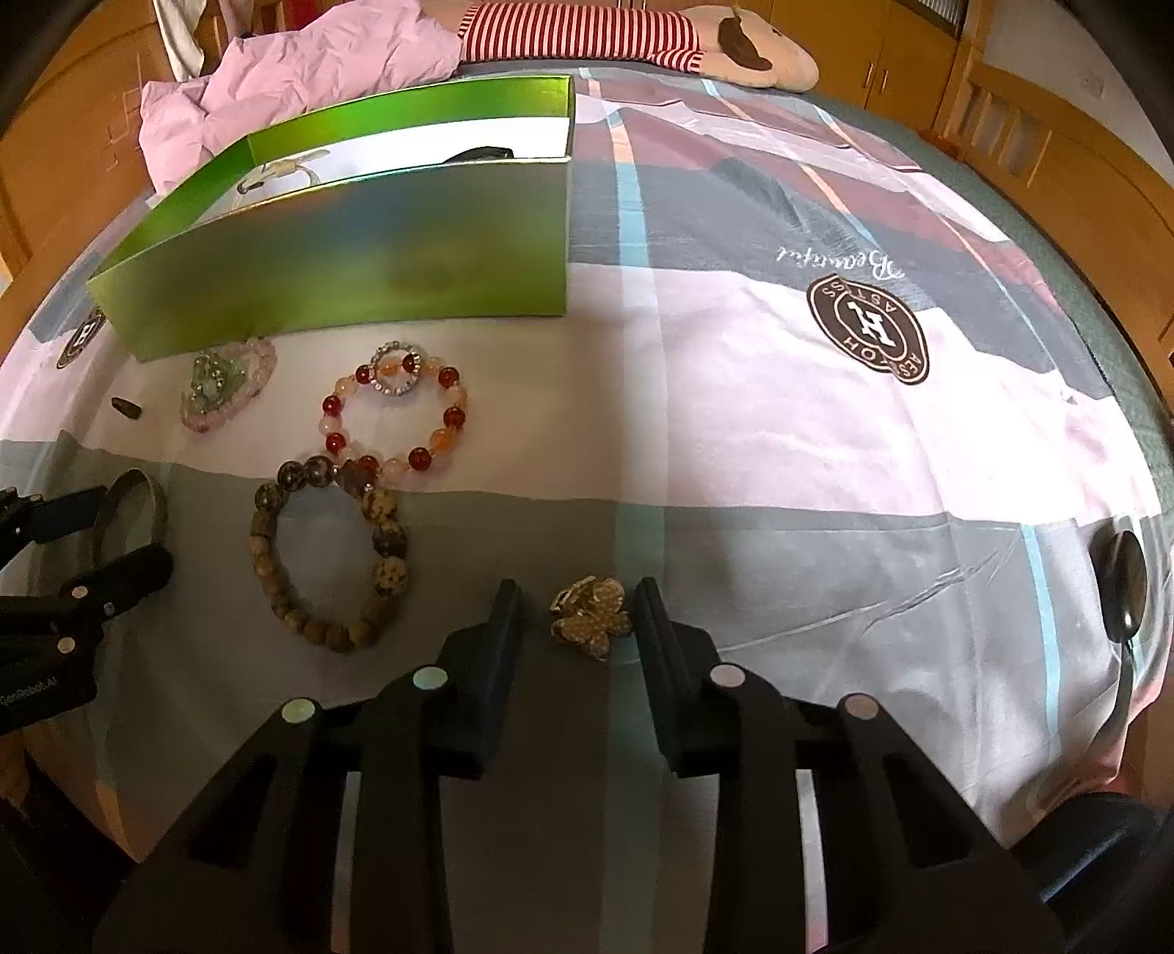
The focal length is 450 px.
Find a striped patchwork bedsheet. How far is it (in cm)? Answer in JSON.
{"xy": [808, 398], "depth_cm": 16.9}
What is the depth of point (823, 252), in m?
0.231
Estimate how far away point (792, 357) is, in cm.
18.1
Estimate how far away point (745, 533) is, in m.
0.139
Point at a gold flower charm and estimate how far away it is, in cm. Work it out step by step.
Position in the image: (588, 610)
Edges: (576, 646), (610, 578)
Size in the image = sqrt((610 - 576)^2 + (646 - 578)^2) = 76 px
True size ≈ 2.1 cm
Depth = focal length * true size / size in the image = 450 * 2.1 / 76 = 12.4 cm
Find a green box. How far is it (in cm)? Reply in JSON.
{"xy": [462, 240], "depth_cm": 14.8}
